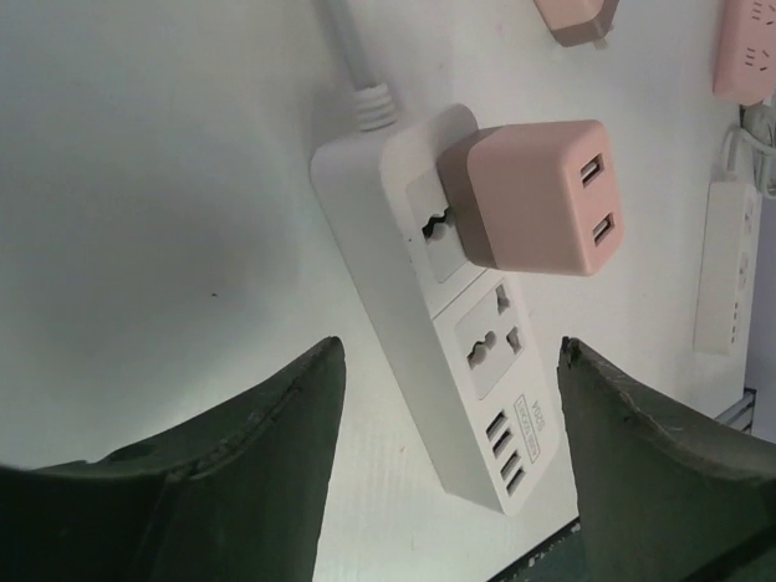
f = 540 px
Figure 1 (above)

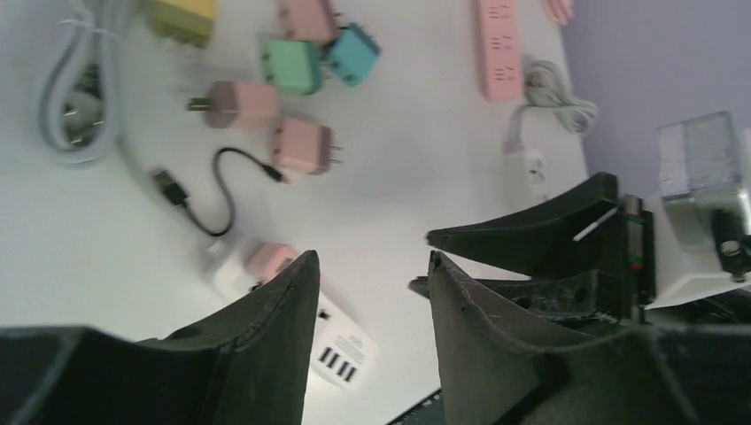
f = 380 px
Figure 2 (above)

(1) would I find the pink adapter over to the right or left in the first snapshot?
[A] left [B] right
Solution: [B]
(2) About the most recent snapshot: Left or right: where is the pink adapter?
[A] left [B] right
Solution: [A]
